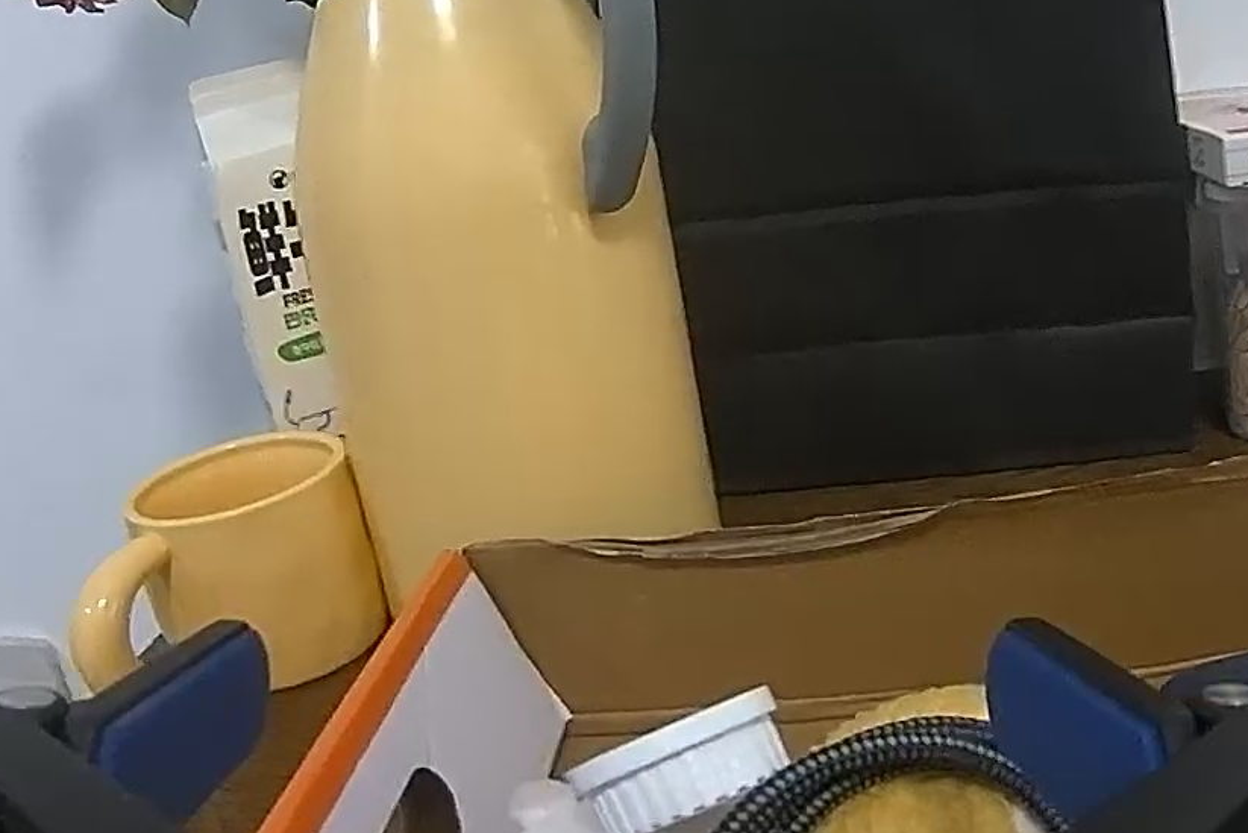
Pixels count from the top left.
Q: Along the camera axes (x right, y down, z forward), how far is the white ramekin from the camera in each direction? Give signed values in centimetres.
A: [0.8, 7.1, 18.7]
Q: What is the camera-relative position of the yellow jug, in centimetres, with the axes x right, y down, z forward?
A: [-4.7, -5.4, 37.0]
